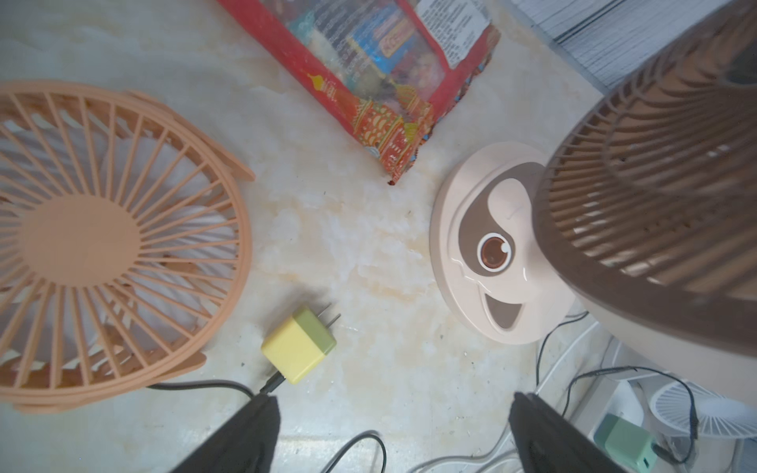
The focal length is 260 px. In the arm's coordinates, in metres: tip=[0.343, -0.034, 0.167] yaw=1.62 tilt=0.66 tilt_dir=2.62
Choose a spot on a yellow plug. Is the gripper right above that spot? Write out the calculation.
Yellow plug: at (299, 348)
Where the gripper would land: (320, 318)
Offset right in the picture ~ -0.017 m
Offset up in the picture ~ -0.018 m
Picture right, in the arm's axes = (cos(yaw), sin(yaw)) = (cos(1.62), sin(1.62)) = (-0.049, 0.999)
Picture up, in the arm's axes = (-sin(yaw), cos(yaw)) = (-0.999, -0.049)
Move = offset right * picture right + offset up * picture up = -0.017 * (-0.049, 0.999) + (-0.018) * (-0.999, -0.049) = (0.019, -0.016) m
Target = tip + move = (0.343, -0.034) + (0.019, -0.016) = (0.362, -0.050) m
Distance to move = sqrt(0.019**2 + (-0.016)**2) = 0.025 m
Lined up (within 0.02 m)? 0.025 >= 0.02, so no
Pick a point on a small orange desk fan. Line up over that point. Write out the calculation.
Small orange desk fan: at (82, 245)
Where the gripper would land: (320, 318)
Offset right in the picture ~ -0.133 m
Offset up in the picture ~ 0.052 m
Picture right, in the arm's axes = (cos(yaw), sin(yaw)) = (cos(1.62), sin(1.62)) = (-0.049, 0.999)
Picture up, in the arm's axes = (-sin(yaw), cos(yaw)) = (-0.999, -0.049)
Move = offset right * picture right + offset up * picture up = -0.133 * (-0.049, 0.999) + 0.052 * (-0.999, -0.049) = (-0.045, -0.135) m
Target = tip + move = (0.343, -0.034) + (-0.045, -0.135) = (0.298, -0.169) m
Distance to move = sqrt((-0.045)**2 + (-0.135)**2) = 0.142 m
Lined up to begin with (within 0.02 m)? 0.142 >= 0.02, so no
